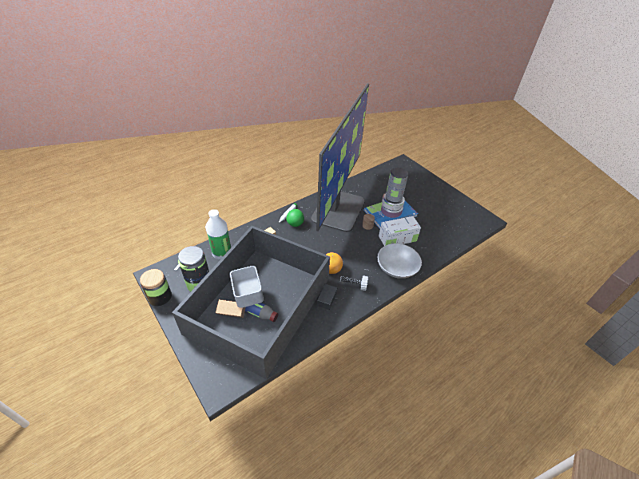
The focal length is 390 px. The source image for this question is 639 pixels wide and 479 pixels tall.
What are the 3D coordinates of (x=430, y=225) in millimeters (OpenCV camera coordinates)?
(442, -55, 1558)

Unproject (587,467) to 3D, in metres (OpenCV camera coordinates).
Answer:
(0.893, 0.760, 1.310)

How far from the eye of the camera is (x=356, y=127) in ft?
4.805

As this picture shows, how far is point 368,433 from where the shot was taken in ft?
5.888

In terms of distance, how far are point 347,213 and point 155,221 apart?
66.24 inches

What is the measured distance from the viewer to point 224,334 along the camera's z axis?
3.899ft

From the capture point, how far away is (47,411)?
71.44 inches

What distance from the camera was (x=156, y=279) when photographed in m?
1.197

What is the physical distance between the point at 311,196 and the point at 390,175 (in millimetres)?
367

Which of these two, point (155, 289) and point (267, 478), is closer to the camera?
point (155, 289)

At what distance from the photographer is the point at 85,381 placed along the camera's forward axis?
1.919 meters

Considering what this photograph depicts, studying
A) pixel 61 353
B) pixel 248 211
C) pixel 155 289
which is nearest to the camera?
pixel 155 289

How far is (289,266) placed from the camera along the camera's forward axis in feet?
4.537

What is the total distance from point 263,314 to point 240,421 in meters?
0.888

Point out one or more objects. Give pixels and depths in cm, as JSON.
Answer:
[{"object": "tray", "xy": [245, 286], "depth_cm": 124.3}, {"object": "jar", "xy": [192, 266], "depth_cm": 119.6}, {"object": "box", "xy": [399, 231], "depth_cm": 142.3}, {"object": "bowl", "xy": [399, 260], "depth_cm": 141.7}]

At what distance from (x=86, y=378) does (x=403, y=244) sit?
65.79 inches

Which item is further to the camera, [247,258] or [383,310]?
[383,310]

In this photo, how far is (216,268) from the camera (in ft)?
3.989
